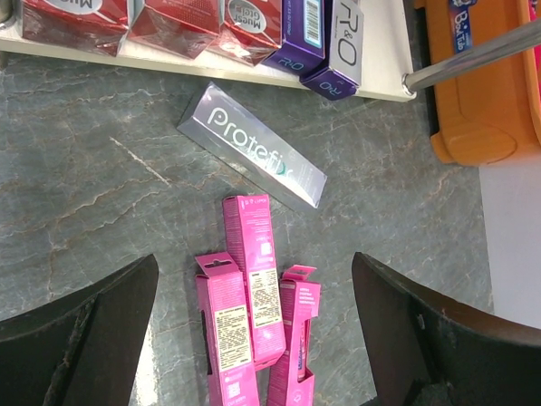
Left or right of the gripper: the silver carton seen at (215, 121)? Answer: Left.
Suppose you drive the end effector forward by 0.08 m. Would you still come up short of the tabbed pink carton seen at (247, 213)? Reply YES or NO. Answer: YES.
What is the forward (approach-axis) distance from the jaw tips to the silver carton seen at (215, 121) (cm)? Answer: 19.5 cm.
